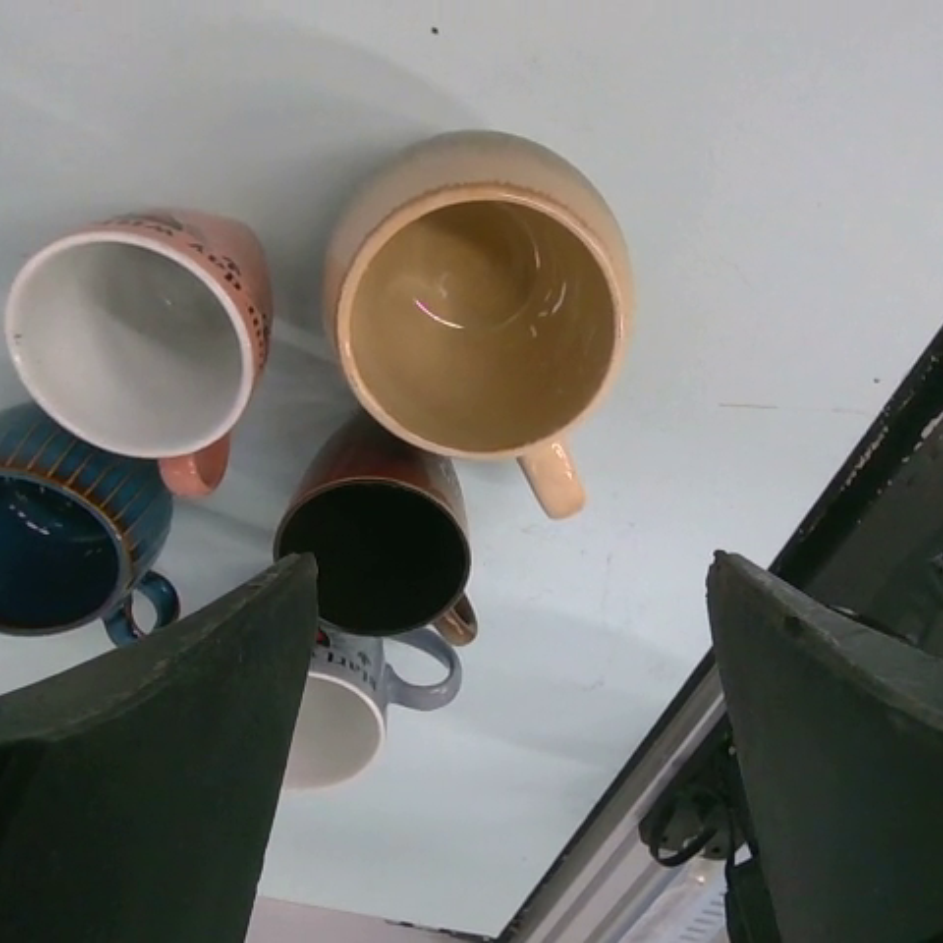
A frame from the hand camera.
range to the white mug at (350, 688) from gripper tips ... 16.5 cm.
end effector to the dark blue mug at (36, 531) axial ... 10.9 cm.
the cream mug at (478, 276) left/right of gripper ... Left.
the dark blue mug at (36, 531) left/right from fingers ... 20.6 cm left.
